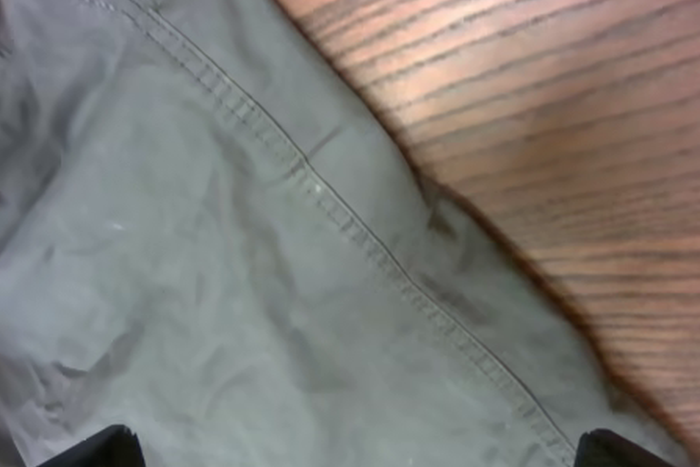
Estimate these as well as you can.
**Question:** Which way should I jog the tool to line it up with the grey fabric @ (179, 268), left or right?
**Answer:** Left

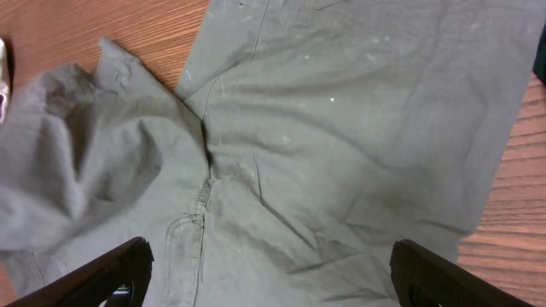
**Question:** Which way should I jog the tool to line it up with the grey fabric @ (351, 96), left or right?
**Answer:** Right

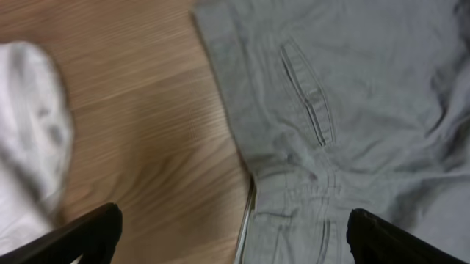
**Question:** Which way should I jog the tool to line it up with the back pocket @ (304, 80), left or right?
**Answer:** Right

